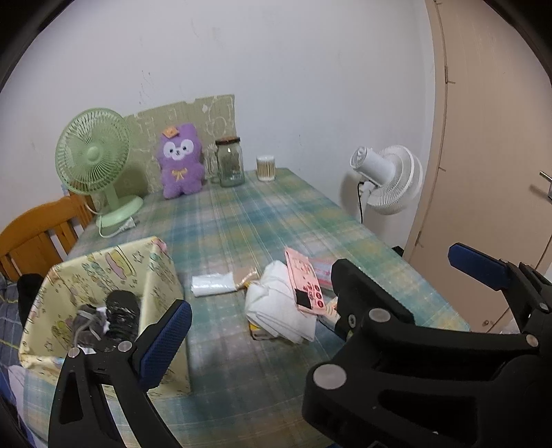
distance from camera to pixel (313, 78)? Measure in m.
0.583 m
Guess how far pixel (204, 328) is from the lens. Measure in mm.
230 mm
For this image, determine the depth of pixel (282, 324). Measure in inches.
7.4 in
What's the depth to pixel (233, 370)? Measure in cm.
18.8 cm
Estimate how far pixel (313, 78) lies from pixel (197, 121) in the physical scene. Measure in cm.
42.7 cm
